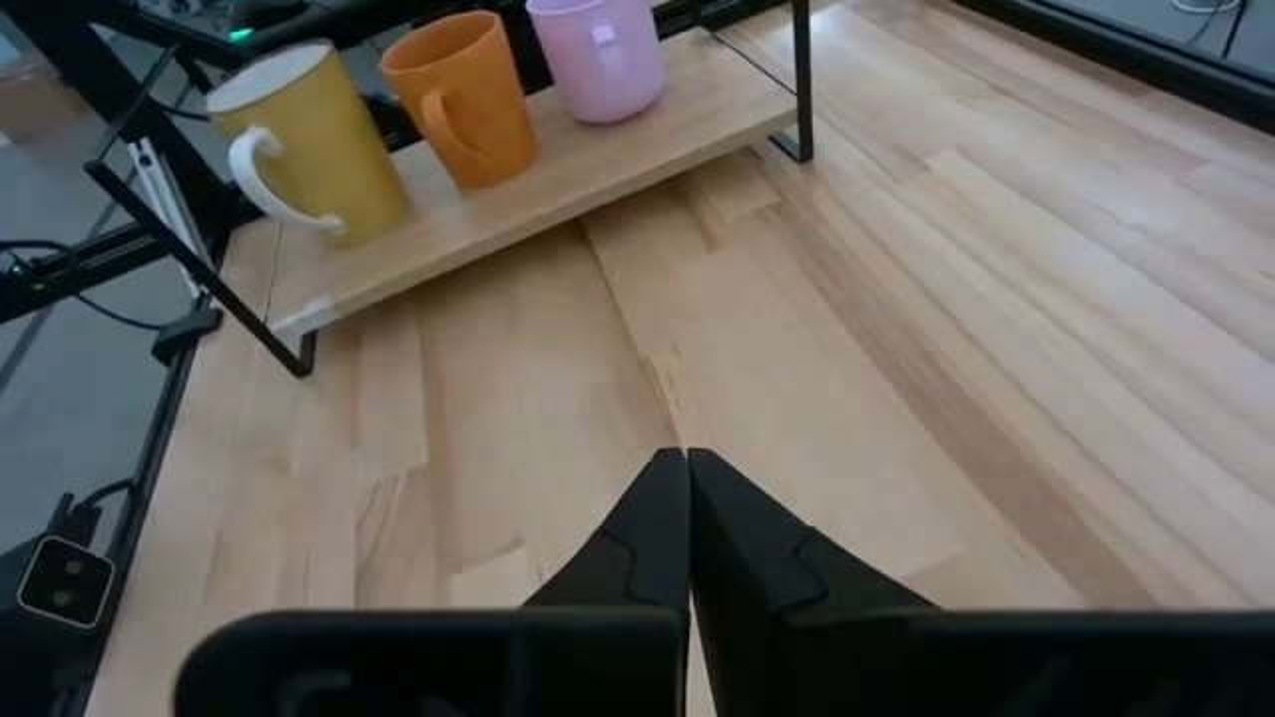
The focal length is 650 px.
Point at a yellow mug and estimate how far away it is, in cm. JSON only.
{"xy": [311, 168], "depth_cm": 42.7}
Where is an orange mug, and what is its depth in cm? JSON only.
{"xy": [449, 70], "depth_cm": 41.1}
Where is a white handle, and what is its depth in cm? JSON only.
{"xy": [259, 138], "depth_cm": 39.8}
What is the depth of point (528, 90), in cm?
65.1
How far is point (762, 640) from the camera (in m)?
0.07
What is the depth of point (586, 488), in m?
0.34
